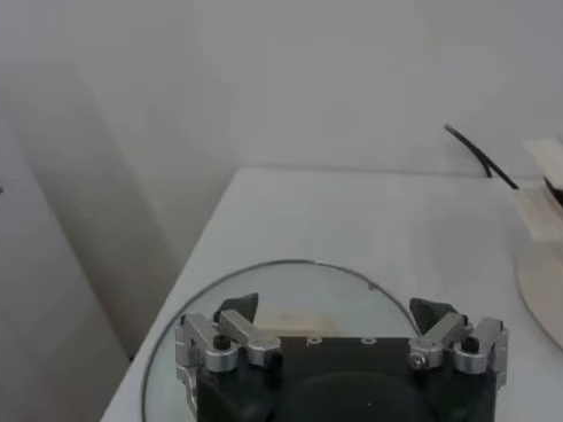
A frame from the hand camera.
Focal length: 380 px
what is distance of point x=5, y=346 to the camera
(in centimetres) 60 centimetres.
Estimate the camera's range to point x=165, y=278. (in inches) 36 inches.
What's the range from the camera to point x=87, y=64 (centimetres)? 64 centimetres.
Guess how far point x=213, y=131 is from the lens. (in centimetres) 67 centimetres.
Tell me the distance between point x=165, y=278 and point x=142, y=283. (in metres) 0.07 metres.
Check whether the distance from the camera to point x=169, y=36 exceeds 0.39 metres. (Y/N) Y.
